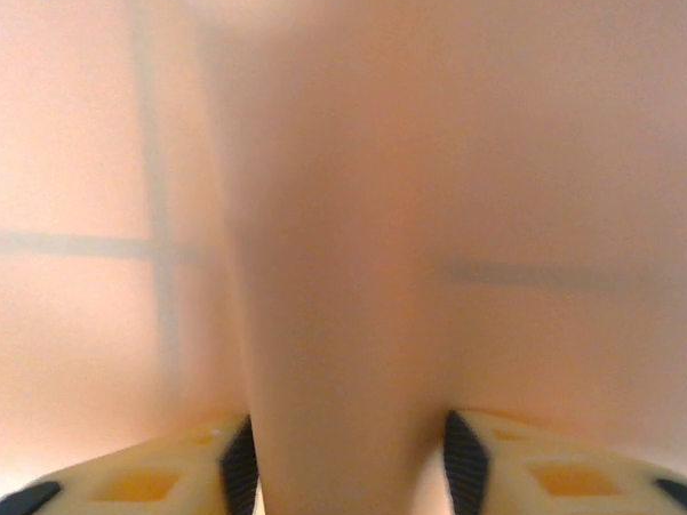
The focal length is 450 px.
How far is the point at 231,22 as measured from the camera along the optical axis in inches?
2.98

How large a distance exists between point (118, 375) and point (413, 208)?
0.071 m

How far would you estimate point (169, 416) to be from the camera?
9.8 centimetres

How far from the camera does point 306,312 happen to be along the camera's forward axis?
3.46 inches

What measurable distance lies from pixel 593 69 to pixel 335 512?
0.335 feet

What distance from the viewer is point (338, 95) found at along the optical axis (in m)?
0.078

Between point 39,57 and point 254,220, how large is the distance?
0.047 metres

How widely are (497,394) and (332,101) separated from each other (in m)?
0.066

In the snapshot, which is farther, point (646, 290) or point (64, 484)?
point (646, 290)

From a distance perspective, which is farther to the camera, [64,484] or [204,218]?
[204,218]

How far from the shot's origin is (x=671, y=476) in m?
0.064

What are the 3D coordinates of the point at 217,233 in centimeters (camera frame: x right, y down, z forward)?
(-2.4, -0.5, 8.7)

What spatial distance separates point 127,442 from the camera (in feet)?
0.330

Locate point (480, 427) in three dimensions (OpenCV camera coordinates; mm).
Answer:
(25, 31, 81)

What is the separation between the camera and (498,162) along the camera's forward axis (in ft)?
0.264

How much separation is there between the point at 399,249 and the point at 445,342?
2.1cm

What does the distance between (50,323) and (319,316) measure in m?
0.057

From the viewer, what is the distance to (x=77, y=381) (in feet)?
0.318

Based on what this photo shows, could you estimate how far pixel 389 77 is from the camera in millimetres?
77

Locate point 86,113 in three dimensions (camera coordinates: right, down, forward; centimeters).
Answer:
(-4.7, -2.6, 8.2)
